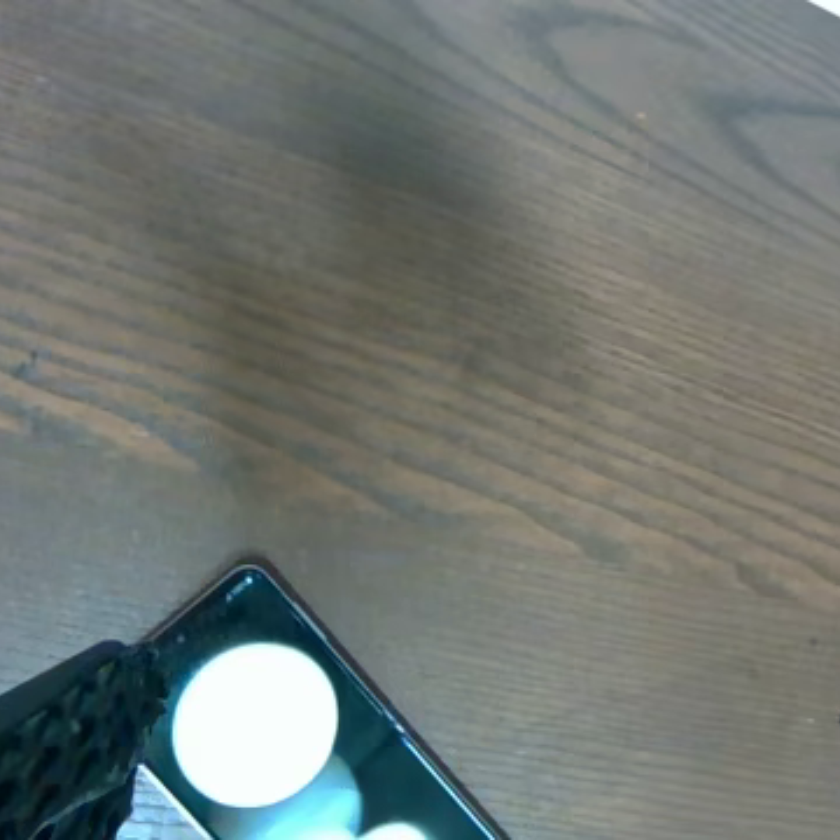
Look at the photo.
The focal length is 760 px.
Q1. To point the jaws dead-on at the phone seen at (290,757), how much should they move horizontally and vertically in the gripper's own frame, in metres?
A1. 0.076 metres to the left, 0.155 metres down

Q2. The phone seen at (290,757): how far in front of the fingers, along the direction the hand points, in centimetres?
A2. About 11.8 centimetres

